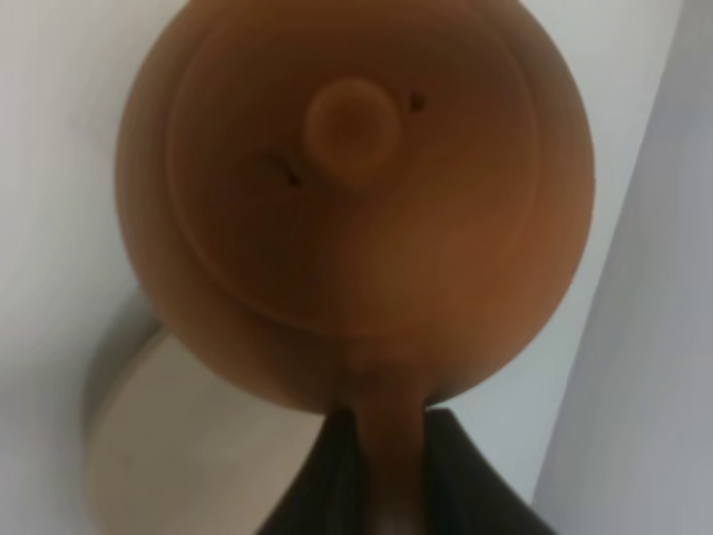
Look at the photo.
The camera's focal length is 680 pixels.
Query: Please estimate how far the spot at (614, 171) lies from the pale round disc at pixel (150, 451). Reply in plain English.
Result: It's about 26cm.
Query: What is the direct line distance between the spot at (68, 396) and the spot at (20, 145)? Reply in plain English.
Result: roughly 8cm
Query: Camera-to-pale round disc at pixel (150, 451) range? Reply in plain English.
Result: The depth is 22cm.
Query: Is the spot at (632, 98) further back in the scene than the spot at (107, 401)?
Result: Yep.
Query: Of the spot at (614, 171) and the spot at (20, 145), which sits deeper in the scene? Reply in plain English.
Result: The spot at (614, 171) is more distant.
